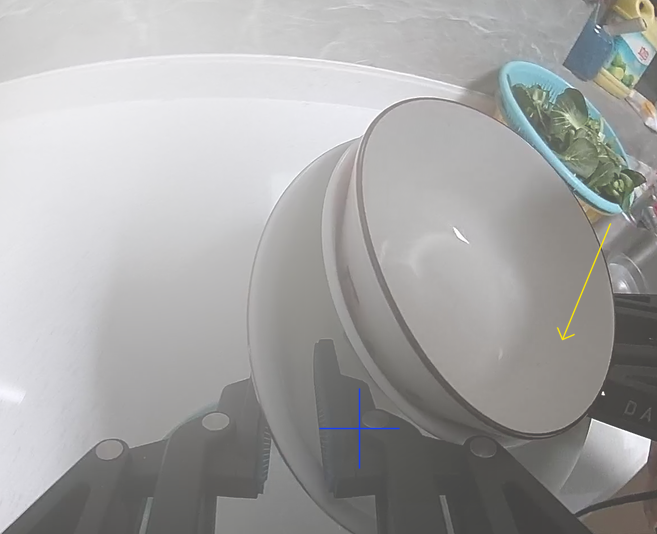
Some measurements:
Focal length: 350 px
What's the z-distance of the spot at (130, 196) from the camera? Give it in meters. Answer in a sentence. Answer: Relative to the camera, the spot at (130, 196) sits at a depth of 0.279 meters.
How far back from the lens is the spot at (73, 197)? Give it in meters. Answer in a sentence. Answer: The distance between the lens and the spot at (73, 197) is 0.263 meters.
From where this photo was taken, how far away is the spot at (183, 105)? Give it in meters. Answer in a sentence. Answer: The camera is separated from the spot at (183, 105) by 0.345 meters.
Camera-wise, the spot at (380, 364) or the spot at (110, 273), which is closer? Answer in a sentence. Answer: Depth-wise, of the spot at (380, 364) and the spot at (110, 273), the nearer is the spot at (380, 364).
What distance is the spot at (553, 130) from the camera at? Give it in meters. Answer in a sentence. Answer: The depth of the spot at (553, 130) is 0.374 meters.
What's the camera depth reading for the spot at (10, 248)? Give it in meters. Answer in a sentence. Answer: In this image, the depth of the spot at (10, 248) is roughly 0.221 meters.
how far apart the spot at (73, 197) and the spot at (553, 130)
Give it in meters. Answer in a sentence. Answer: A string stretched from the spot at (73, 197) to the spot at (553, 130) would measure 0.574 meters.
